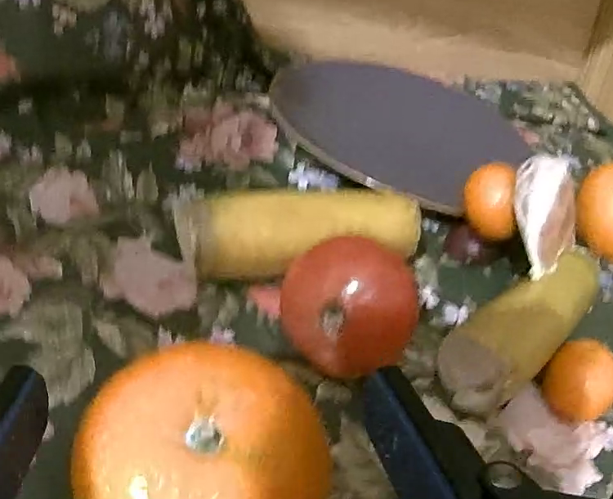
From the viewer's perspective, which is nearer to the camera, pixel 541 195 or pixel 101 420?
pixel 101 420

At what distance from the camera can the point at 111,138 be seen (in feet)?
0.84

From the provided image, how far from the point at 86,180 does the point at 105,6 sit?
110 millimetres

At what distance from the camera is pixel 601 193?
272 millimetres

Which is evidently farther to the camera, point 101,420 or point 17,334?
point 17,334

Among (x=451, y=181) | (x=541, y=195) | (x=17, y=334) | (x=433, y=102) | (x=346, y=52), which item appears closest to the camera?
(x=17, y=334)

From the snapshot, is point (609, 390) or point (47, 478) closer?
point (47, 478)

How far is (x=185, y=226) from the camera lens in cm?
18.3

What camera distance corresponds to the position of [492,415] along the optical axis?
0.572 feet

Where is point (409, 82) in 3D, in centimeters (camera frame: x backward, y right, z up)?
(-39.0, 8.8, 13.4)

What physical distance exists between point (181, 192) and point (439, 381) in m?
0.15

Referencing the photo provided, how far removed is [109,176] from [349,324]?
5.98 inches

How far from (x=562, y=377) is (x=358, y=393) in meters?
0.09

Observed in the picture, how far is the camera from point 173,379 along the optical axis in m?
0.10

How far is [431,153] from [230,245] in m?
0.20

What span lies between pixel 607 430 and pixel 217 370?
171 millimetres

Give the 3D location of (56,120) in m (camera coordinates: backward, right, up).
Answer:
(-0.254, -0.140, 0.074)

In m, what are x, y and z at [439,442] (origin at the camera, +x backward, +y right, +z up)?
(-0.085, 0.025, -0.034)

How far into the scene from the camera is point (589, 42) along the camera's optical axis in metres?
0.51

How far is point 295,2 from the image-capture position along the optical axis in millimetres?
404

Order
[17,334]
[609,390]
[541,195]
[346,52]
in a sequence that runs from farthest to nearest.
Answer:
[346,52] > [541,195] > [609,390] > [17,334]

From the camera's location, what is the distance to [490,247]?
24.3 cm

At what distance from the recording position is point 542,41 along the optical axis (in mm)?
502
